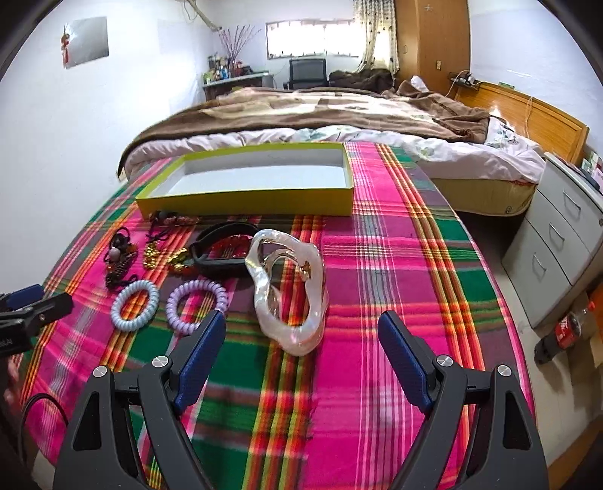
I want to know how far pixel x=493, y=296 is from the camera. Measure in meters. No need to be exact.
0.15 meters
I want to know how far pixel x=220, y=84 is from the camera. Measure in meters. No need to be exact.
2.06 meters
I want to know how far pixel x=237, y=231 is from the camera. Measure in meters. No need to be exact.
0.21 meters
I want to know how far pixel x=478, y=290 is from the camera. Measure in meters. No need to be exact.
0.16 meters
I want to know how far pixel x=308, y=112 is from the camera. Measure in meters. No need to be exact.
0.88 meters
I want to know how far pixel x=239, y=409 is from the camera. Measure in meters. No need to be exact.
0.11 meters
